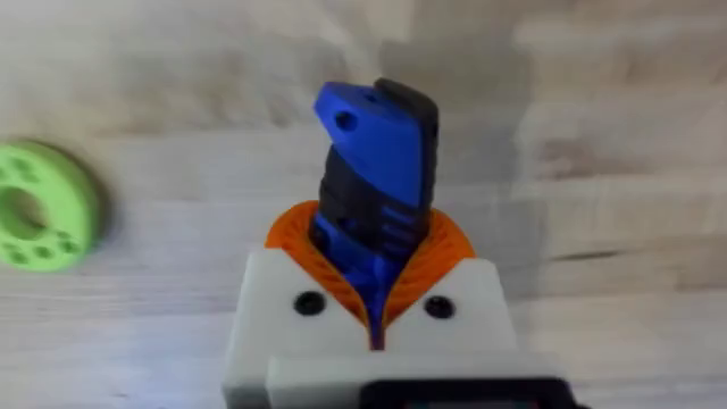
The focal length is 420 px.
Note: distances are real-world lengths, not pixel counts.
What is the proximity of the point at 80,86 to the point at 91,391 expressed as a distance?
0.252 meters

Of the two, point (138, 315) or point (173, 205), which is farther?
point (138, 315)

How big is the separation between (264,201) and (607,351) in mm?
291

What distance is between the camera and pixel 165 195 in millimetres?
286

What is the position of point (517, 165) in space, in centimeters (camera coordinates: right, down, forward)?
(9.9, -2.2, 27.7)

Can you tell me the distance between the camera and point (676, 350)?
32.9 centimetres

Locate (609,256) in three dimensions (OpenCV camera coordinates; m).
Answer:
(0.175, 0.042, 0.301)

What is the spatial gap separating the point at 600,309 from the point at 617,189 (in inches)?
3.85

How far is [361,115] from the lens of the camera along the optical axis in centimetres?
15.5

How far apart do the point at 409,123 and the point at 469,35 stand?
0.120 metres

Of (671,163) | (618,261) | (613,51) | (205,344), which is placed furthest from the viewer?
(205,344)

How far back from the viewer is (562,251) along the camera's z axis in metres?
0.300

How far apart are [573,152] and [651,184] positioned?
6.1cm

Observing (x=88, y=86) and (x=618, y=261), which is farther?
(x=618, y=261)

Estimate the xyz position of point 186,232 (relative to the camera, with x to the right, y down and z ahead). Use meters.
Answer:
(-0.129, 0.024, 0.296)

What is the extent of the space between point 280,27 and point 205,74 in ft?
0.181

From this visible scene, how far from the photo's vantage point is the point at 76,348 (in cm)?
33.2

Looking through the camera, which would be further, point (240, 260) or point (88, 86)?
point (240, 260)

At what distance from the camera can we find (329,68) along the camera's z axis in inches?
9.98

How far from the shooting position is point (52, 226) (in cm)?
27.2

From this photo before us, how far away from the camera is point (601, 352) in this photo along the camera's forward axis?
330mm

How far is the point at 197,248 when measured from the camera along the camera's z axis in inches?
11.84

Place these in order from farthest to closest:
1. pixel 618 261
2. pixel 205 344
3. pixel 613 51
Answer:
pixel 205 344
pixel 618 261
pixel 613 51
